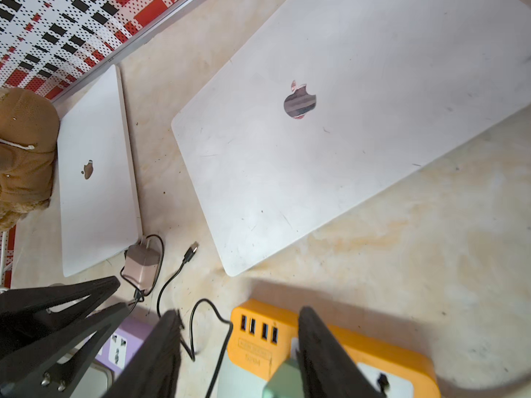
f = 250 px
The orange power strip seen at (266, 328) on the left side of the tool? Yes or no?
no
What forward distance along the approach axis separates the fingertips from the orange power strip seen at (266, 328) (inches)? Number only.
3.3
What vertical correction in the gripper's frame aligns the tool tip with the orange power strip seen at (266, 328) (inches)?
down 4.5
